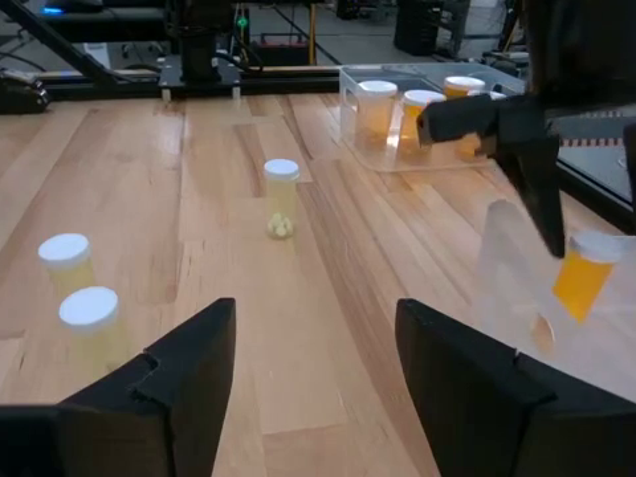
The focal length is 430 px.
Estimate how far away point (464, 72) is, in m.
0.591
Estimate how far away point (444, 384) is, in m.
0.081
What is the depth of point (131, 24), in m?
0.976
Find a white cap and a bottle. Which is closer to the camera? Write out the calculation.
White cap: at (90, 305), depth ≈ 20.5 cm
Bottle: at (281, 167), depth ≈ 33.6 cm
Depths: 20.5 < 33.6
Answer: white cap
